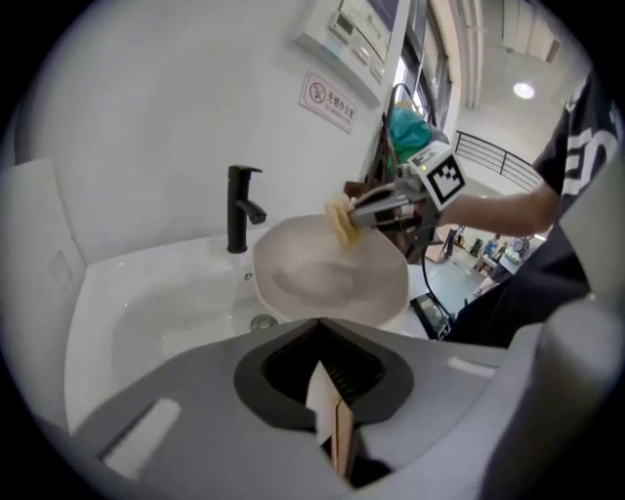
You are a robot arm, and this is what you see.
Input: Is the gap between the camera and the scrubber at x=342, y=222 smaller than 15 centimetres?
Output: no
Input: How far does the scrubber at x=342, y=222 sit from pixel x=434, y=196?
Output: Looks like 138 millimetres.
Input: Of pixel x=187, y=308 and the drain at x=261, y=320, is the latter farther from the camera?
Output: yes
